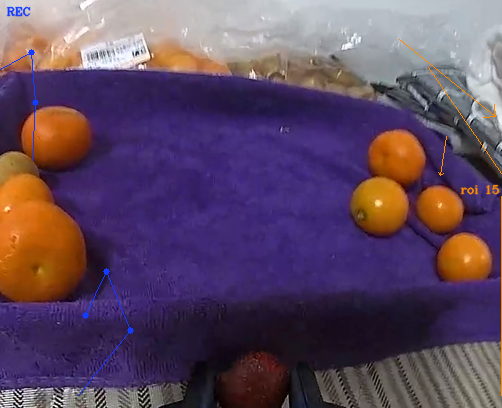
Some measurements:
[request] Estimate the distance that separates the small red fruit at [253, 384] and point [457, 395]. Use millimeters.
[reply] about 112 mm
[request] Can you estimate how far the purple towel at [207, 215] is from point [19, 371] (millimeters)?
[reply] about 119 mm
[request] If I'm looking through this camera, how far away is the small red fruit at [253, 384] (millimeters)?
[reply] about 104 mm
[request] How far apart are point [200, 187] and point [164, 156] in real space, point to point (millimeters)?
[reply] about 37 mm
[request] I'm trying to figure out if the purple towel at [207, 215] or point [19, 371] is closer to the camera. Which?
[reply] point [19, 371]
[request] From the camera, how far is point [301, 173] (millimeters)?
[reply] about 252 mm
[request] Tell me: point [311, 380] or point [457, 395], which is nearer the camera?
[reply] point [311, 380]
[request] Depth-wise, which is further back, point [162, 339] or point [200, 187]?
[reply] point [200, 187]
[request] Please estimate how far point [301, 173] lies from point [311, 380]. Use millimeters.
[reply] about 167 mm
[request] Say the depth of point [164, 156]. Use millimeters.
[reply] about 234 mm
